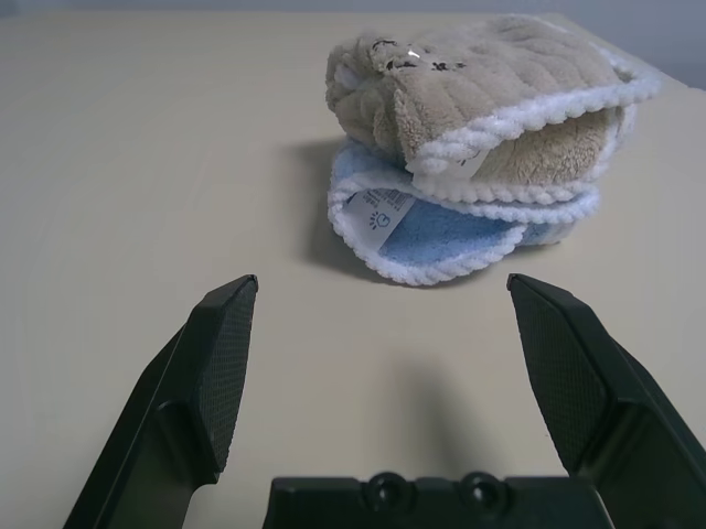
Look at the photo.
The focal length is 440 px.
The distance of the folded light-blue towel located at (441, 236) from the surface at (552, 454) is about 10 cm.
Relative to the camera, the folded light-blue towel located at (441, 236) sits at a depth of 20 cm.
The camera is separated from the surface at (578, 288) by 20 cm.
